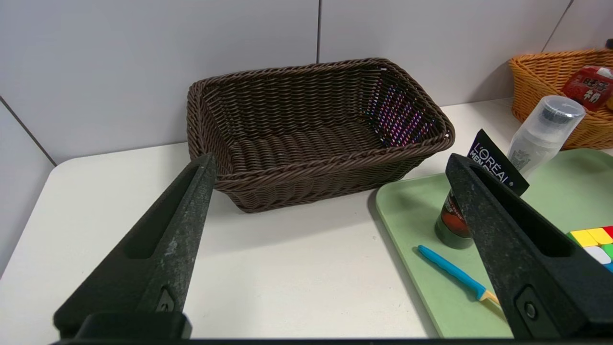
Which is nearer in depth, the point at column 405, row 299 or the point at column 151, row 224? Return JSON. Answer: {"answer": "point at column 151, row 224"}
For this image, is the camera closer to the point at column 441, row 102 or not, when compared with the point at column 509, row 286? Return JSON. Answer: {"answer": false}
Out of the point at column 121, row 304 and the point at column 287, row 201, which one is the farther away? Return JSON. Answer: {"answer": "point at column 287, row 201"}
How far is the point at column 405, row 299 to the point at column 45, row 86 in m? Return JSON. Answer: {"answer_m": 0.49}
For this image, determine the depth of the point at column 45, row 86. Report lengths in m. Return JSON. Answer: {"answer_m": 0.38}
